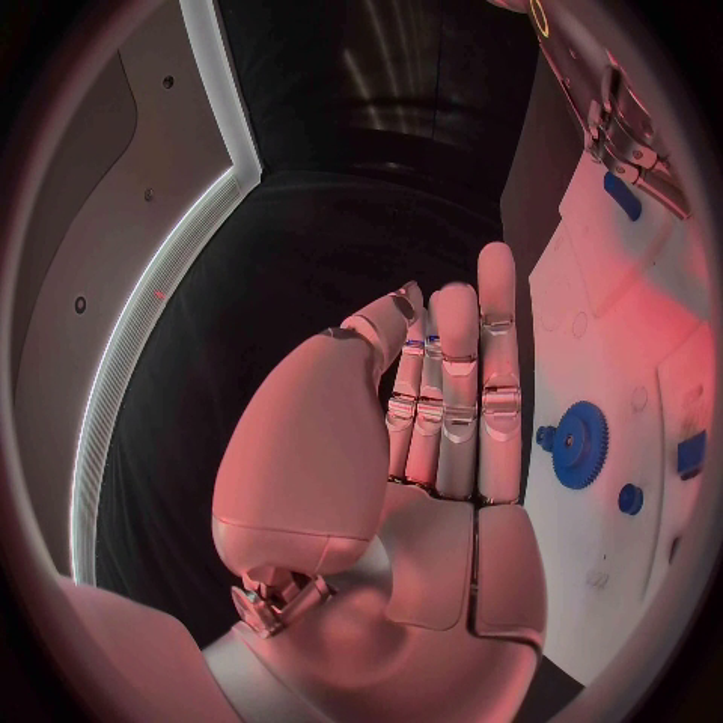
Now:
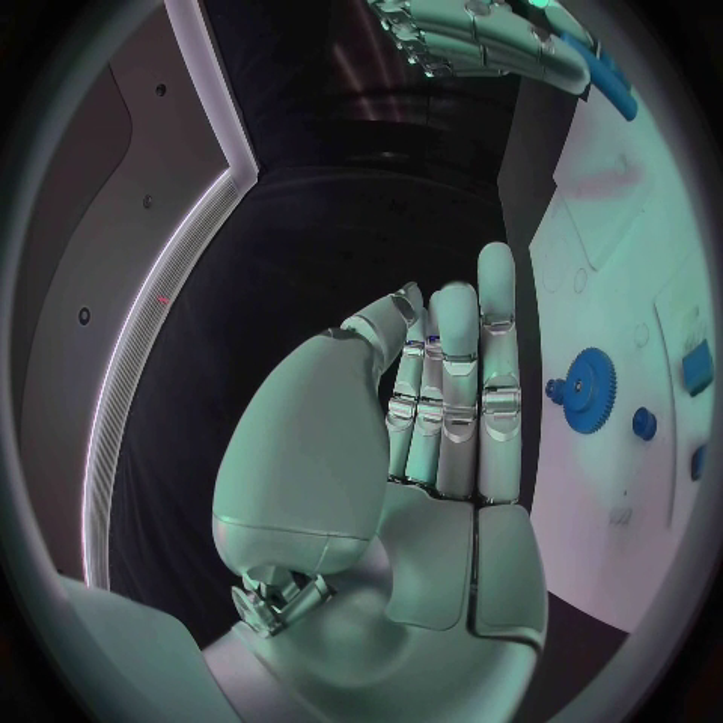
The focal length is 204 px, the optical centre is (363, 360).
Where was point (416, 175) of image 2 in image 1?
[419, 188]
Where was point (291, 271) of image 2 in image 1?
[289, 278]
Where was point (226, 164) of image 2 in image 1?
[230, 163]
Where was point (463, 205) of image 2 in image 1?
[464, 222]
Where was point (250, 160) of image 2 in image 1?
[255, 160]
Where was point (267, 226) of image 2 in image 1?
[267, 229]
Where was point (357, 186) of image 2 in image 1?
[360, 195]
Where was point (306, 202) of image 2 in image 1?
[307, 208]
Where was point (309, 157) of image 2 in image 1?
[313, 161]
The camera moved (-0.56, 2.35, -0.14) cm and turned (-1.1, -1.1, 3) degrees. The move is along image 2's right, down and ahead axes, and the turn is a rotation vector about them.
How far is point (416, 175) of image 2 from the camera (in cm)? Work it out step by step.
In image 1: (419, 188)
Lens distortion: too large to triangulate
Depth ~ 81.1 cm
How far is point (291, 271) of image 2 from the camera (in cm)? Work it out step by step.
In image 1: (289, 278)
Lens distortion: too large to triangulate
Depth ~ 75.6 cm
